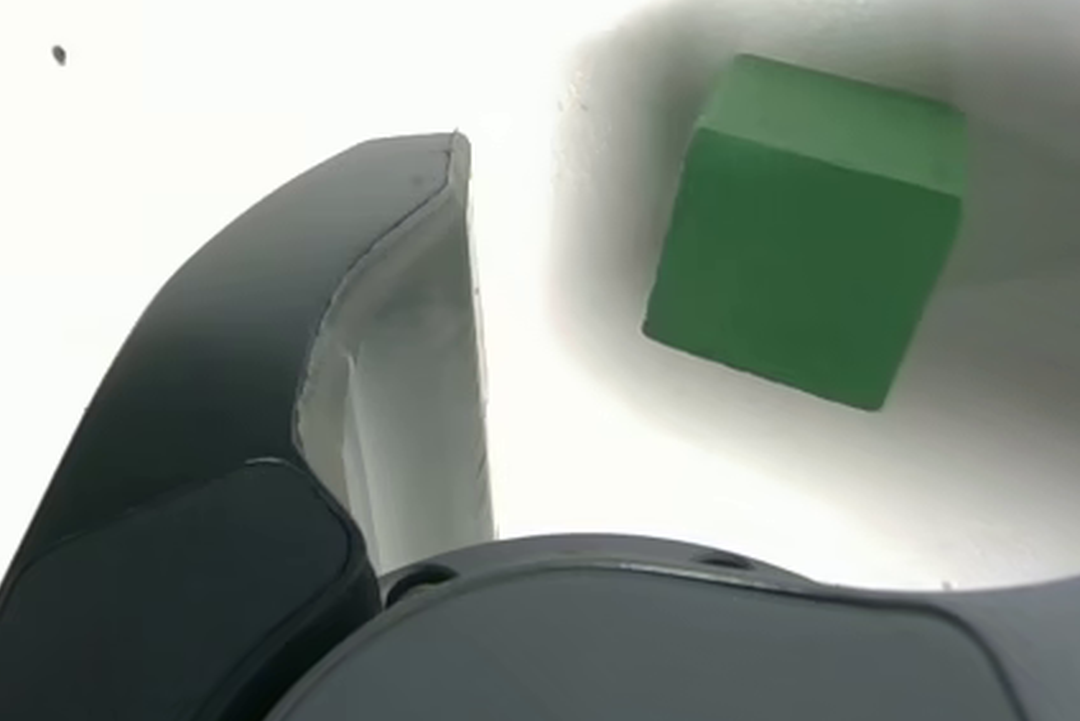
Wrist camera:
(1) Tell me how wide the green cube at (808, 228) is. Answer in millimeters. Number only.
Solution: 39
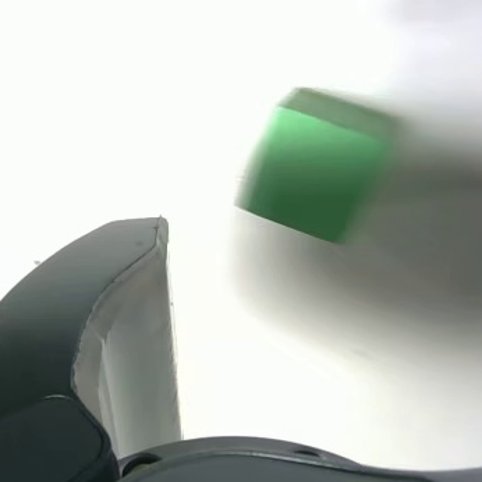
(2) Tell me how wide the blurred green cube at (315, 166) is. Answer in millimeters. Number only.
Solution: 40
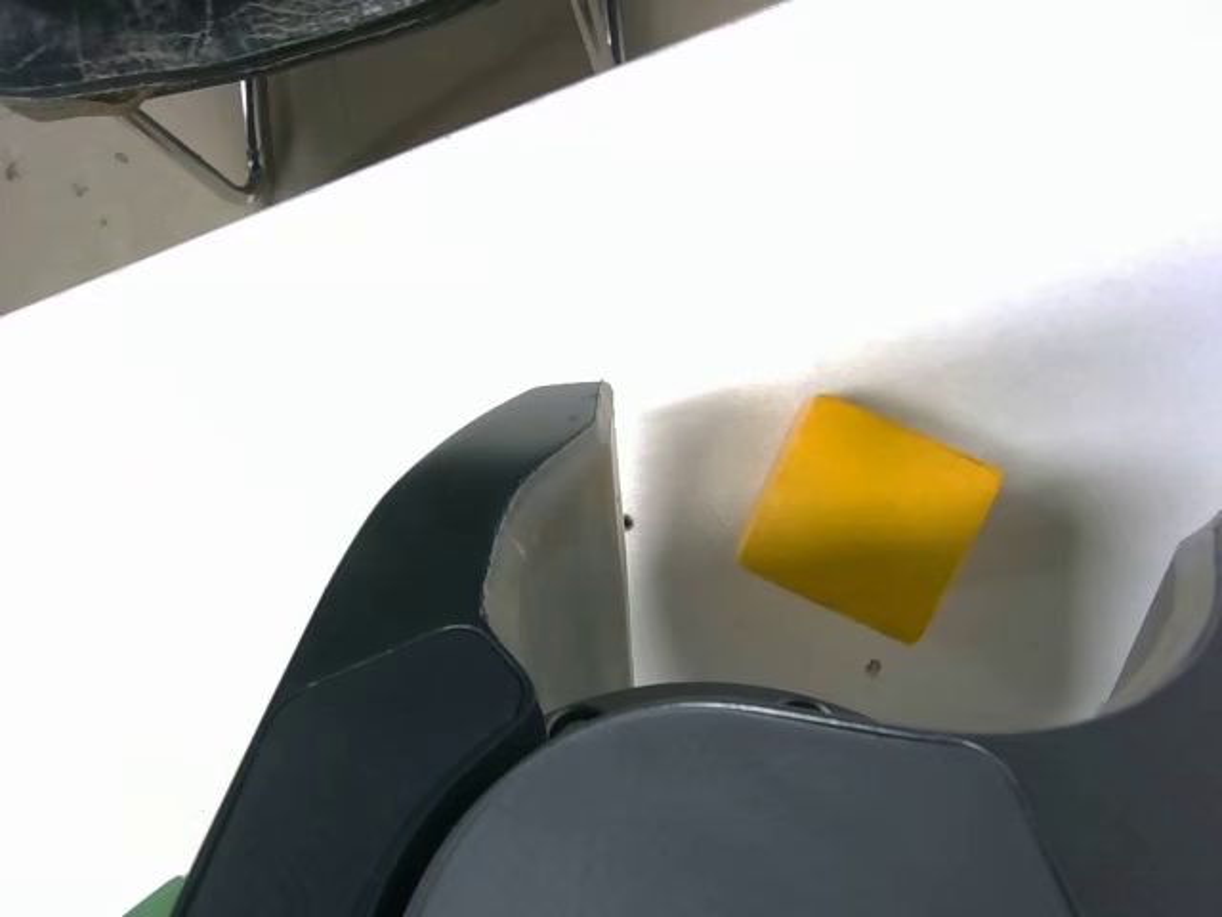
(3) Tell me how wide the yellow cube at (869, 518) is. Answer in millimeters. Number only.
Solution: 44
